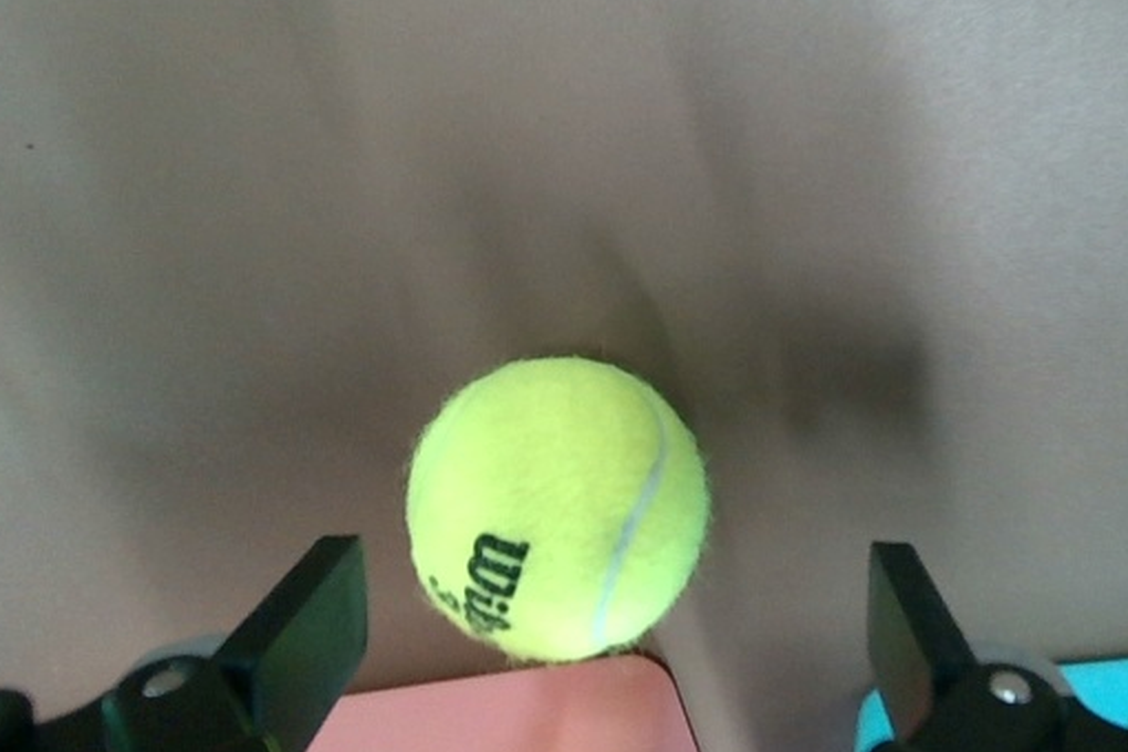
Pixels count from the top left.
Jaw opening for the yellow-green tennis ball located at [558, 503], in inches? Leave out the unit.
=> 2.6
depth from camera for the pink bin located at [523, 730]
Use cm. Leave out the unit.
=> 21.4
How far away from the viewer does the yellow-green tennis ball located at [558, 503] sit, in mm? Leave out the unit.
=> 167
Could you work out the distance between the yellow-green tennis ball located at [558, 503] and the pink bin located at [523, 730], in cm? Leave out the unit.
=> 8.8
